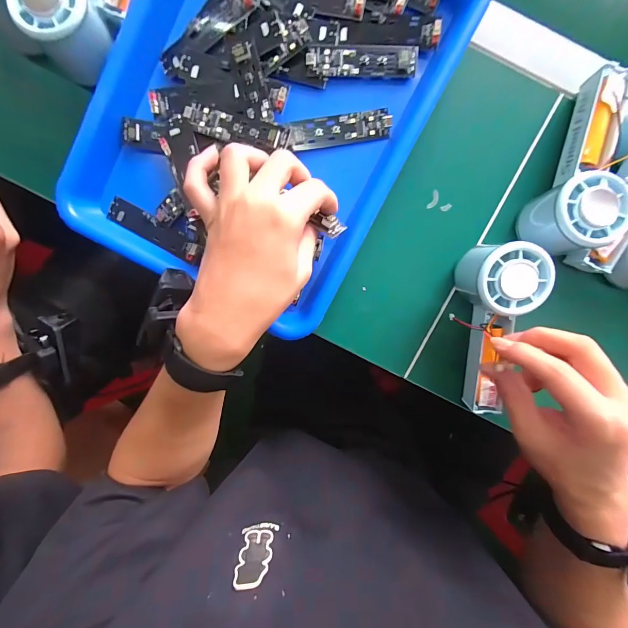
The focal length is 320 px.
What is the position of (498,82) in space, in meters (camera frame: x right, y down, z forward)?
(0.170, -0.214, 0.298)

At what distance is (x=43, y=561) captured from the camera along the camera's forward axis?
0.726 feet

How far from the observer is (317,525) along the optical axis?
23.6 cm

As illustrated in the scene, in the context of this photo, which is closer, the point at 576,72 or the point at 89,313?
the point at 576,72

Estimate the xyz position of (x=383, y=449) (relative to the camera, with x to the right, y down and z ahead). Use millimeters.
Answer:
(103, 201, 476)

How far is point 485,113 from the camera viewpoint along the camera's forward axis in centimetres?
30.0

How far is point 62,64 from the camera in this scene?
276 mm

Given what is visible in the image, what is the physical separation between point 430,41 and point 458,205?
0.135 meters

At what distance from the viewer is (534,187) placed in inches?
11.67

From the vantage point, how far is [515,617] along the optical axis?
0.213 meters

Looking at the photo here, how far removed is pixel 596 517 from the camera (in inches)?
9.16

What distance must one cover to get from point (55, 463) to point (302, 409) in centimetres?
31.0

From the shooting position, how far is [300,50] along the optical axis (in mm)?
270

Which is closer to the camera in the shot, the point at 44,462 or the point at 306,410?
the point at 44,462

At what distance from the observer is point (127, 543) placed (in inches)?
8.04

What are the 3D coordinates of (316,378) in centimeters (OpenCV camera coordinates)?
(0.4, 10.3, 51.2)

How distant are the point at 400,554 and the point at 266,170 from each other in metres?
0.289

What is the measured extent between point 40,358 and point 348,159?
0.340 meters

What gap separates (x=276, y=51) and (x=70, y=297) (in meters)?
0.374

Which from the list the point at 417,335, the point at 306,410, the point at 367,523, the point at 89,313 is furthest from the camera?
the point at 306,410

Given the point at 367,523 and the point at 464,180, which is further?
the point at 464,180

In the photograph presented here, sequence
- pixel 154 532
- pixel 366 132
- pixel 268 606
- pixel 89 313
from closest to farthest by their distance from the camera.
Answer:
pixel 268 606, pixel 154 532, pixel 366 132, pixel 89 313

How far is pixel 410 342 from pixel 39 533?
0.355 metres
